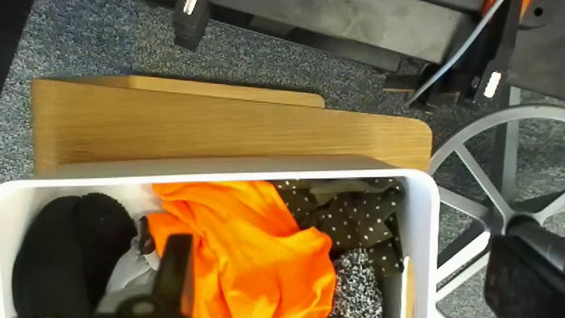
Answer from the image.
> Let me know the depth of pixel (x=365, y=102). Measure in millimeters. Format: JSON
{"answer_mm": 1318}
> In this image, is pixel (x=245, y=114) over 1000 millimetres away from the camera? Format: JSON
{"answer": false}
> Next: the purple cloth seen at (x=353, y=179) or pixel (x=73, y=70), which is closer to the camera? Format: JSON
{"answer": null}
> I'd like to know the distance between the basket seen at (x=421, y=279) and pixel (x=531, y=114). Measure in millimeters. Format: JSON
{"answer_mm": 743}
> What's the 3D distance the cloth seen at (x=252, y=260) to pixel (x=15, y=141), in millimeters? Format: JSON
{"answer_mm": 901}
